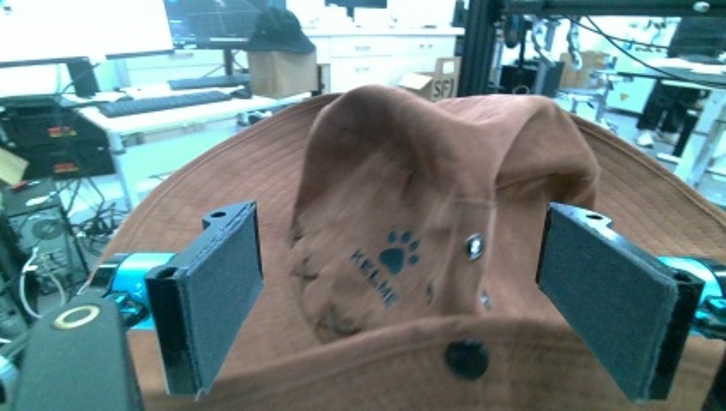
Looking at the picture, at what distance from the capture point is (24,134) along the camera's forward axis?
84.29 inches

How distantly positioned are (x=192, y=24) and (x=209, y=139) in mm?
501

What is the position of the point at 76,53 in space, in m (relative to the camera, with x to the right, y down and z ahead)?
(-1.002, -0.530, 1.287)

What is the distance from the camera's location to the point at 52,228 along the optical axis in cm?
131.8

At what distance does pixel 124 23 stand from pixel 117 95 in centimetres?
26.0

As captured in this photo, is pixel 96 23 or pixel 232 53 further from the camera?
pixel 232 53

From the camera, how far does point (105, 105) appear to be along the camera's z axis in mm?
1253

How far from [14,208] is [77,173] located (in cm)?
120.8

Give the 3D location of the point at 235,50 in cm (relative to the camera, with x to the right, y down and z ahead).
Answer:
(-62.0, -75.4, 179.6)

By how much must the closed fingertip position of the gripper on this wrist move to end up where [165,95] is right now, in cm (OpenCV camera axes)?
(-80.2, -45.1, 136.5)

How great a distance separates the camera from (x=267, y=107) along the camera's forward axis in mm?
1414

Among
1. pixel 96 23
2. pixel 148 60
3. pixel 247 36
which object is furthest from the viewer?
pixel 148 60

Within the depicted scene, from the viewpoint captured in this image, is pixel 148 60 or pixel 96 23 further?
pixel 148 60

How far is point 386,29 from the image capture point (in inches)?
119.88

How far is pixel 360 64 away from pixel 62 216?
2.288 m

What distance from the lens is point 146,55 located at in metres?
1.435

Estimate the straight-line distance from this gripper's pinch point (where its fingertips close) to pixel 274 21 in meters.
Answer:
1.546

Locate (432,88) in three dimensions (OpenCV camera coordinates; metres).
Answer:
(0.585, -0.995, 3.142)

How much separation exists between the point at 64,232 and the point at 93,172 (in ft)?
4.195

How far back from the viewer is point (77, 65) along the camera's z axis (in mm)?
1382

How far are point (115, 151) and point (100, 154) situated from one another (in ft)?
3.654

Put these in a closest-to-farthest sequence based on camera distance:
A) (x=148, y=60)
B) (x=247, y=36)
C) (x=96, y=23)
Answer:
(x=96, y=23)
(x=247, y=36)
(x=148, y=60)

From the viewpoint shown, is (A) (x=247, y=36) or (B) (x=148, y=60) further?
(B) (x=148, y=60)

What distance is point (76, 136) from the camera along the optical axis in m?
2.276

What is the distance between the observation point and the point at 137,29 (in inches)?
54.51
